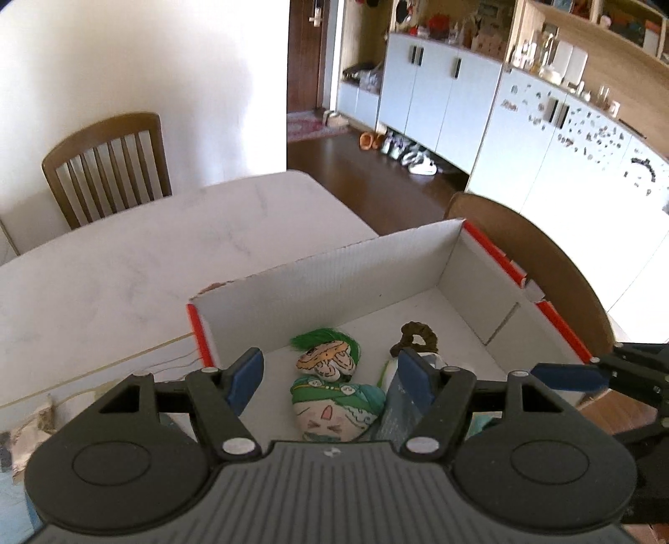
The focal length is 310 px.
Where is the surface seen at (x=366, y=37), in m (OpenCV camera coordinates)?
(0.327, -2.271, 2.301)

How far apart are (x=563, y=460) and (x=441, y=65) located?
7.331 feet

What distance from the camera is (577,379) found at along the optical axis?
139 mm

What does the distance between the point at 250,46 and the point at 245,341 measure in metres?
1.111

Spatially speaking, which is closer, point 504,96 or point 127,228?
point 127,228

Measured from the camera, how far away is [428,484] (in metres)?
0.045

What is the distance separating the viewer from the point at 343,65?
2453mm

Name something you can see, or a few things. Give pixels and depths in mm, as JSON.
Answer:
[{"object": "green-haired face toy", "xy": [328, 358], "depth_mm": 272}, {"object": "white cardboard box", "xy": [317, 289], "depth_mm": 280}, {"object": "white table", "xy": [125, 259], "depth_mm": 381}, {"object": "brown scrunchie", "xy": [416, 334], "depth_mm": 270}, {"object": "green-turbaned face toy", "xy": [335, 412], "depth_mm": 232}]

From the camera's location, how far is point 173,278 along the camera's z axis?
1.208 feet

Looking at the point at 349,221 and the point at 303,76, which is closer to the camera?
the point at 349,221

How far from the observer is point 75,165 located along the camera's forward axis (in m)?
0.754

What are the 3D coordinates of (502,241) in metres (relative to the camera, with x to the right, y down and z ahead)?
(0.306, -0.066, 0.497)

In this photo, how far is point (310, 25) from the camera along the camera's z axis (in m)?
2.161

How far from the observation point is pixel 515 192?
159.0 cm

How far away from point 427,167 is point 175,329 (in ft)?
7.044

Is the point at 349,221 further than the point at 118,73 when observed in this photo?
No

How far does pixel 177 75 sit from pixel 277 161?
2.011 ft

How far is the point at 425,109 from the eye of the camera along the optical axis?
1904 millimetres
